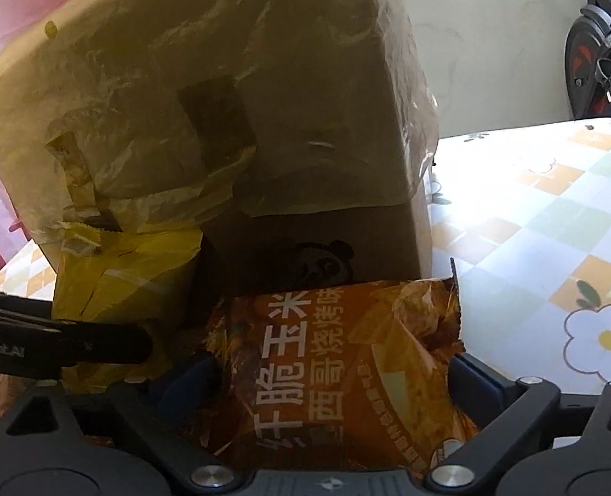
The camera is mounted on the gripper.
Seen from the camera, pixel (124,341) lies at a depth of 180 millimetres.
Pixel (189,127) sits 174 millimetres from the camera.
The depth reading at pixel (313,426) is 104 millimetres.
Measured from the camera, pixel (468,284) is 235 millimetres away.
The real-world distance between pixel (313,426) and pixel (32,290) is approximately 462 millimetres.
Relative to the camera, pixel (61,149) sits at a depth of 208 millimetres.
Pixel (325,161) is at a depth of 167 millimetres.
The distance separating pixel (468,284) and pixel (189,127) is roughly 181 millimetres.
